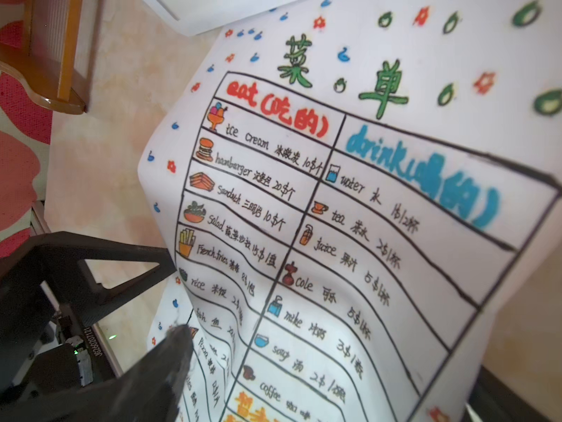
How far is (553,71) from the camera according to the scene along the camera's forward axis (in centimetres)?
6.1

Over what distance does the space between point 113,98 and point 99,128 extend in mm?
43

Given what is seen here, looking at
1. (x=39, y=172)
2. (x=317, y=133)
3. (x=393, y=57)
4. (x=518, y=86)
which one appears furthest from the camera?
(x=39, y=172)

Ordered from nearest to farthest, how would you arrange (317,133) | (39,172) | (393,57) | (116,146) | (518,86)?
(518,86), (393,57), (317,133), (116,146), (39,172)

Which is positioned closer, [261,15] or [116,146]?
[261,15]

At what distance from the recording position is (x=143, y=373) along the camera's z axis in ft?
0.256

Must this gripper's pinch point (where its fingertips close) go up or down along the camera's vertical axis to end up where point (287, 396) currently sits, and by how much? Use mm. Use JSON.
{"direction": "down", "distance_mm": 33}

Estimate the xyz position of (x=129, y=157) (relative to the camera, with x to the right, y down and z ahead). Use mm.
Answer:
(-143, -48, 238)

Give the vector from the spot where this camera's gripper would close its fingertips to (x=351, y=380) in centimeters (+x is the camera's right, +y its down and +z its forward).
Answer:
(2.1, 2.0, 0.5)

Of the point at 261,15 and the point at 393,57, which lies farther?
the point at 261,15

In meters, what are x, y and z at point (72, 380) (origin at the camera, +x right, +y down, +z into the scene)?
(-0.226, 0.172, 0.288)

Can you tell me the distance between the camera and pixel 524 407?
5.5 centimetres

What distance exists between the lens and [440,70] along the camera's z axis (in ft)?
0.259

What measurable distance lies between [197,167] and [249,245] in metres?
0.048

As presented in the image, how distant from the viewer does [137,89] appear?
0.729 feet

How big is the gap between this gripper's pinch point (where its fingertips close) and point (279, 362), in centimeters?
2.8

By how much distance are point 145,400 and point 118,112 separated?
250mm

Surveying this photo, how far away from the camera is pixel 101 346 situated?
30.1cm

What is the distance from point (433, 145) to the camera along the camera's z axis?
83 mm

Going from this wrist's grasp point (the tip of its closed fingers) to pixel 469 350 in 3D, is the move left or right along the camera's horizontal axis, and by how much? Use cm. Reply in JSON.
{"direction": "right", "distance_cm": 5.2}

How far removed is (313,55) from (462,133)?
0.074 meters

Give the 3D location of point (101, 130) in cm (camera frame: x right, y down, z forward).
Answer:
(-19.2, -8.2, 27.2)

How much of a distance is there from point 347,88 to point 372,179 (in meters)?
0.040

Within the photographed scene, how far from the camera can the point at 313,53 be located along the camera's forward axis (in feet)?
0.363

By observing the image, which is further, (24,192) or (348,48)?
(24,192)

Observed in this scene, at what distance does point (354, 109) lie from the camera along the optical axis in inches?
3.97

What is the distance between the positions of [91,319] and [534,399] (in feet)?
0.735
